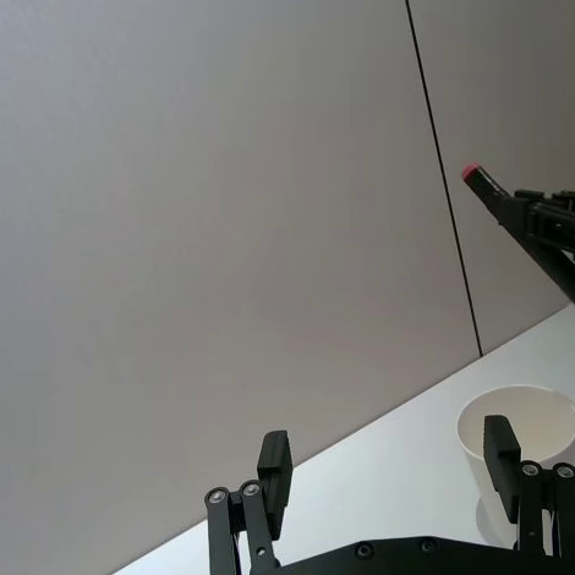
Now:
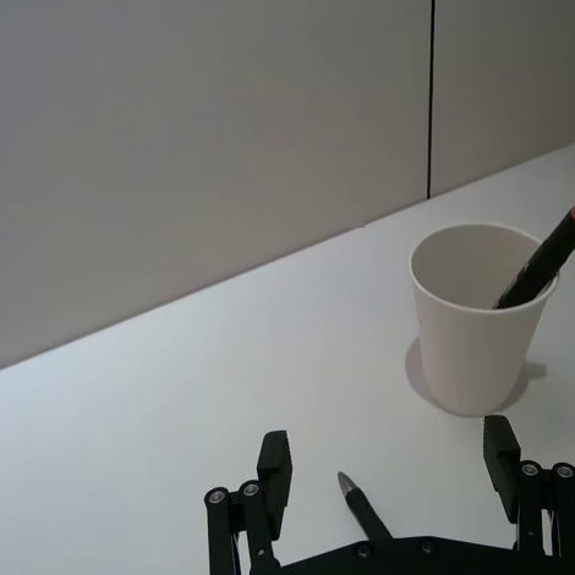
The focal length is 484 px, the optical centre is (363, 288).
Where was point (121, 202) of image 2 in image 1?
[213, 371]
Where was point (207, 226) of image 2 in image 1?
[282, 382]
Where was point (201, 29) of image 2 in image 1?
[267, 234]
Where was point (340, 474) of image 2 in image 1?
out of view
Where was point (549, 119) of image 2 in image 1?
out of view
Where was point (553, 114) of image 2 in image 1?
out of view
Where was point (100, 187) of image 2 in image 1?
[198, 362]
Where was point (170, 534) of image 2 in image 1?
out of view
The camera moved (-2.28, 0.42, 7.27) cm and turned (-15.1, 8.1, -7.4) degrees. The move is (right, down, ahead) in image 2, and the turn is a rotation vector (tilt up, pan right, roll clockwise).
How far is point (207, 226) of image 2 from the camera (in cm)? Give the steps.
Same point in image 1: (282, 382)
Lens distortion: small
Corrected for the turn = (282, 382) rotated by (15.1, -8.1, 7.4) degrees = (207, 238)
Disparity in y = 238 - 226 = 12 px
Pixels from centre = 238 - 288 = -50 px
Depth = (focal length * move down - pixels from centre * move ahead) / disparity = (484 * 0.42 - (-50) * 7.27) / 12 = (203.28 - (-363.5)) / 12 = 566.78 / 12 = 47.2 cm
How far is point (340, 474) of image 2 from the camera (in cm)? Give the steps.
Same point in image 1: out of view, so can't triangulate
Estimated depth ~ 32.6 cm
